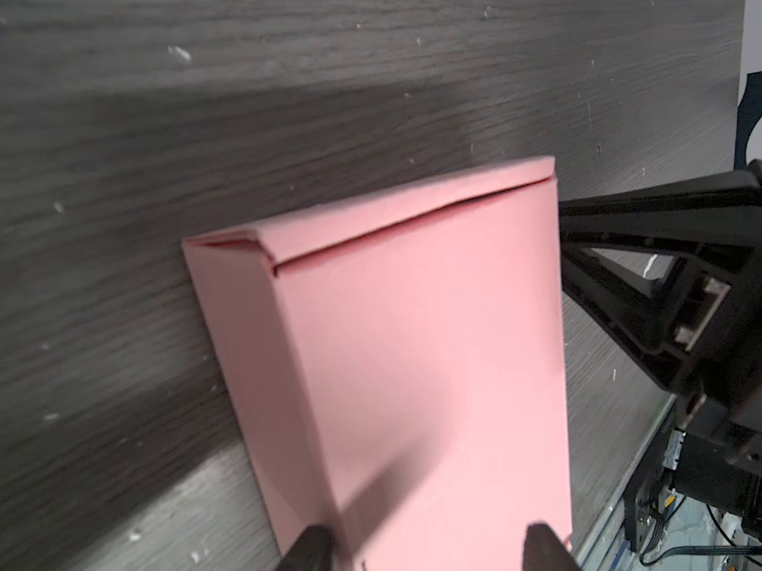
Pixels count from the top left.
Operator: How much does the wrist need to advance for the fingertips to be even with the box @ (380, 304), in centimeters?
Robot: approximately 1.7 cm
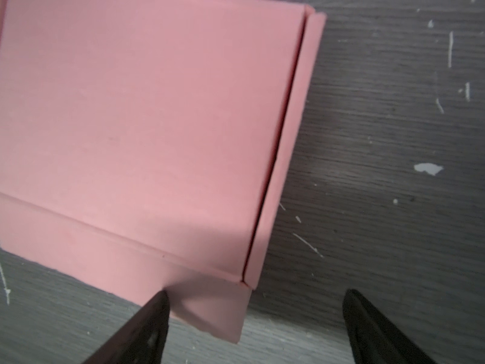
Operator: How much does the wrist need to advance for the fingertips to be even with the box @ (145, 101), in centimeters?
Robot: approximately 2.8 cm
